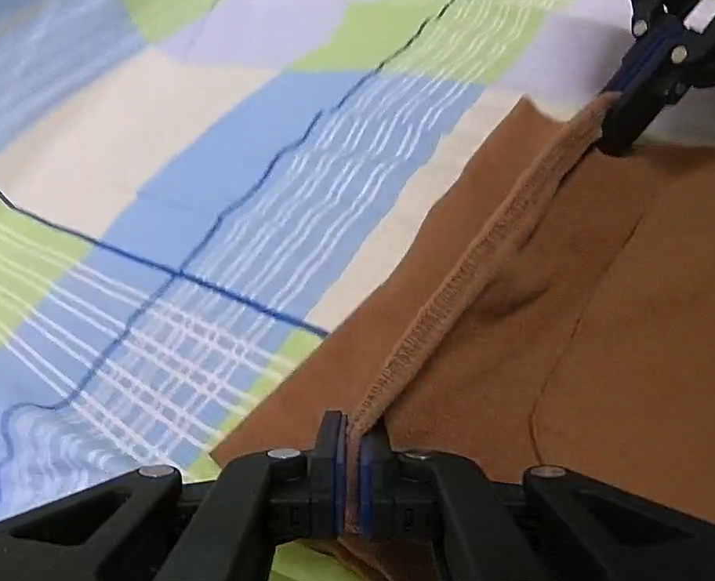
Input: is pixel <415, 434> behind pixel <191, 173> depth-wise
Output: No
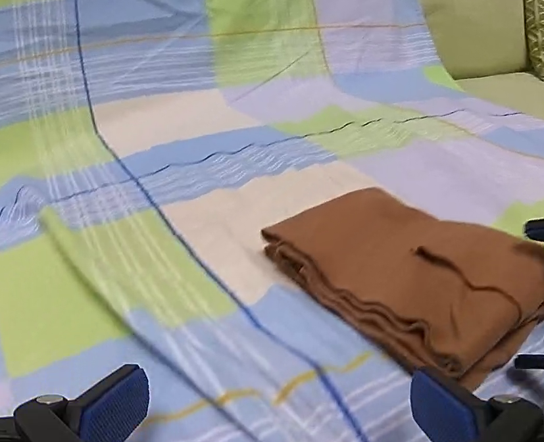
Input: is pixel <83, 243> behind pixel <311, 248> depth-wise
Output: Yes
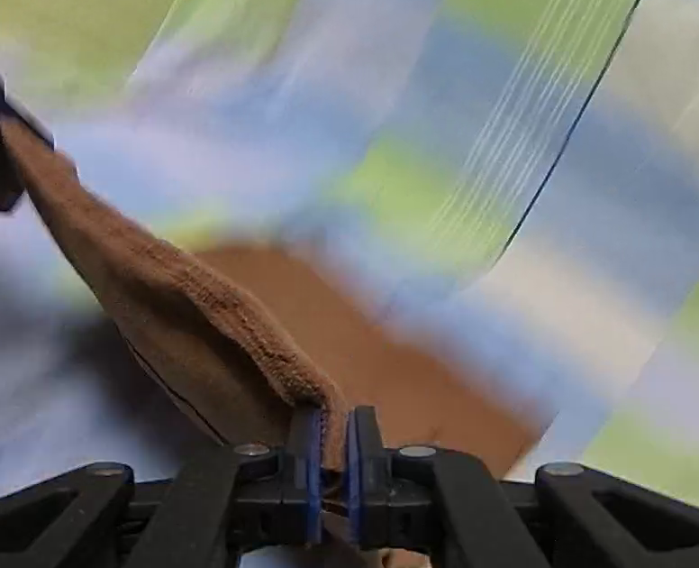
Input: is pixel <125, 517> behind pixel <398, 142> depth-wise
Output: No
